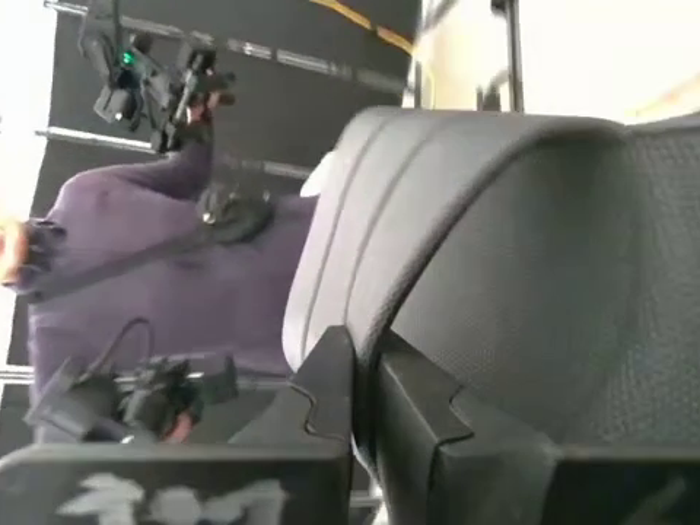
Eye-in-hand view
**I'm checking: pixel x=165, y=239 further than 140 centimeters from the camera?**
No

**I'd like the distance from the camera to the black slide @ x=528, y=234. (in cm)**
13.7 centimeters

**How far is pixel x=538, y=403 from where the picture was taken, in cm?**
13.6 centimeters

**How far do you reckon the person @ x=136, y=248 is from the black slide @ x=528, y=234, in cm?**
69.6 centimeters

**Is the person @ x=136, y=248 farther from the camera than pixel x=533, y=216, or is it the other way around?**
The person @ x=136, y=248

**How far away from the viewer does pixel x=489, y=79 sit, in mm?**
545 millimeters

